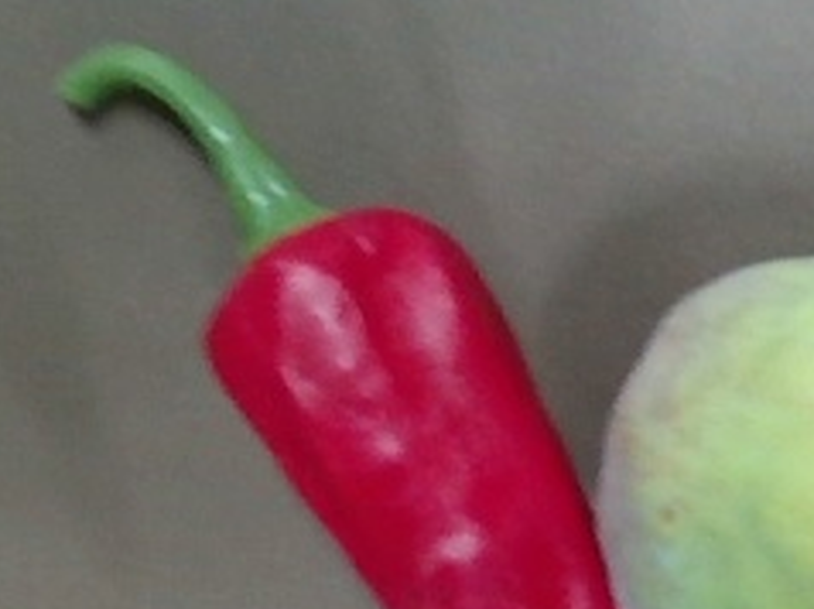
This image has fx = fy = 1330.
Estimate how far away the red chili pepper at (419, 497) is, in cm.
18.9
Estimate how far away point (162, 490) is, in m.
0.222
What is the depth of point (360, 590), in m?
0.223
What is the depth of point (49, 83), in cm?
21.2
